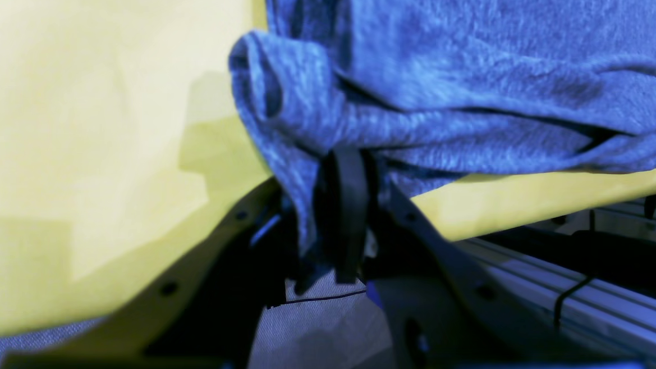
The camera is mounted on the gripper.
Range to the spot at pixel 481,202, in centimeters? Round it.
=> Roughly 17 centimeters from the viewpoint.
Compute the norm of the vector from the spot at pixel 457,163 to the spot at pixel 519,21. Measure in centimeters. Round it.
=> The distance is about 8 centimeters.
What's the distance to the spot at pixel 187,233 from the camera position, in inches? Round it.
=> The depth is 4 inches.
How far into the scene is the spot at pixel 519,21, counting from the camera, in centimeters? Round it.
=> 15 centimeters from the camera.
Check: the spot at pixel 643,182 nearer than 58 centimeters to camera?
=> Yep.
